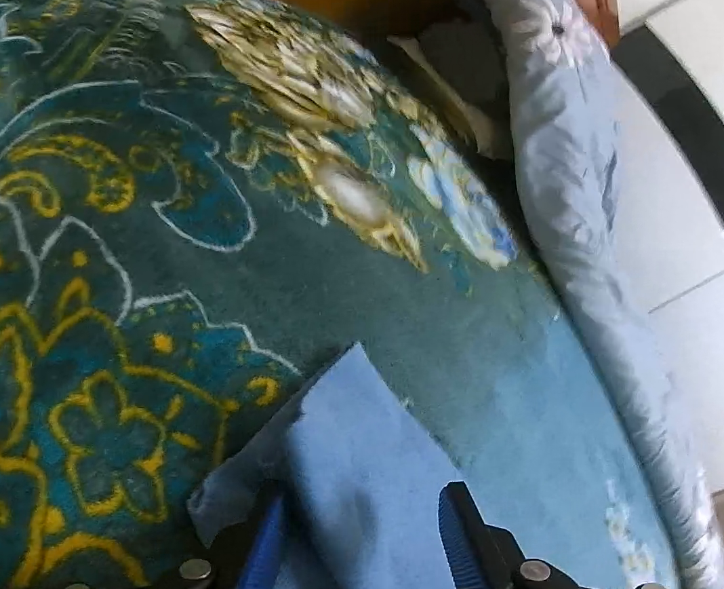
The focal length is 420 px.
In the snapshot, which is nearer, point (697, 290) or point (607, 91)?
point (607, 91)

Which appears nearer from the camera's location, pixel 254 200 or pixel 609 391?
pixel 254 200

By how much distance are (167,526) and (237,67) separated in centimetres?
29.0

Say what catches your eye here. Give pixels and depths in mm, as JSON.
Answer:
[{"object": "rumpled light blue flowered quilt", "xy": [565, 160], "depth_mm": 490}]

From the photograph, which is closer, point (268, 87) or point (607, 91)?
point (268, 87)

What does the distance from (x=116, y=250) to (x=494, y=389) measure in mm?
243

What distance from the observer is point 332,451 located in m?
0.134

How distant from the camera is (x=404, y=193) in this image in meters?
0.343

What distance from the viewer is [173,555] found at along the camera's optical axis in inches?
3.47

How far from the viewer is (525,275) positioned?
47.1cm

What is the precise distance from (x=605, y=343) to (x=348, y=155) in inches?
16.64

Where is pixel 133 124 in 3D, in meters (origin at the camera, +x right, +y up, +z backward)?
(-0.106, 0.087, -0.167)

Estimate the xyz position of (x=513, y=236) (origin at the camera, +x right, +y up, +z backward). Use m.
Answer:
(0.195, 0.081, -0.516)

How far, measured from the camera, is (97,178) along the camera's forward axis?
13.9 cm

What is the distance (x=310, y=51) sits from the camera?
1.250 feet

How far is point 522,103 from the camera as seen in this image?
481 mm

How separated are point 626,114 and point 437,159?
57.09 inches

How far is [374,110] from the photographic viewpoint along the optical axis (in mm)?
402
